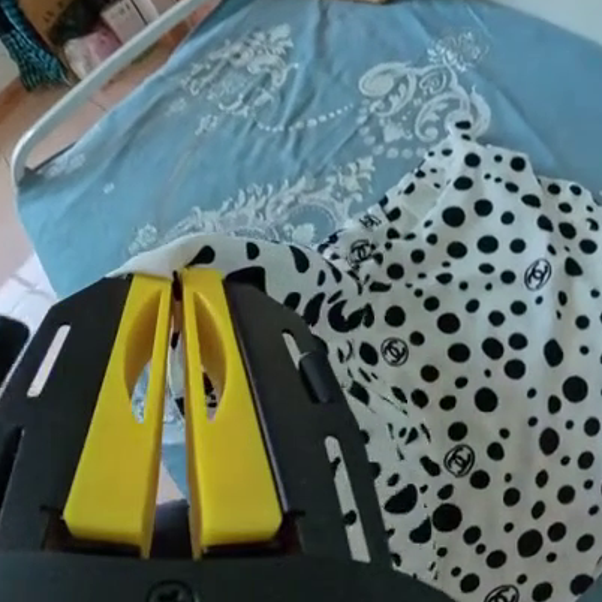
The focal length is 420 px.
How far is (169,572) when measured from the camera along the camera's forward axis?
0.048 m

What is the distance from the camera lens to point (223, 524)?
2.44 inches

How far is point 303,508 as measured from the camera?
0.219ft

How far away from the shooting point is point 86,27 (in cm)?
223.3

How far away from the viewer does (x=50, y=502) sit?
54 mm

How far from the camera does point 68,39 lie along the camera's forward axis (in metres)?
2.231

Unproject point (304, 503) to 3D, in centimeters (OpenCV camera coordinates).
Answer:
(0.2, 3.4, 6.7)

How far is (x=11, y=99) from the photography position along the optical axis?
8.976 feet

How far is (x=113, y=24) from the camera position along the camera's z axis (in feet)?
7.337

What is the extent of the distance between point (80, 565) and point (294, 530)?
1.34 inches

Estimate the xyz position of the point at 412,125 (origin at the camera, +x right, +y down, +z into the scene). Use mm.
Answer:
(262, -375, 883)

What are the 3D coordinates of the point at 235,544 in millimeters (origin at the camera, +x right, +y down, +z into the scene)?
(-8, 40, 62)

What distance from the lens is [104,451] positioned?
0.210ft
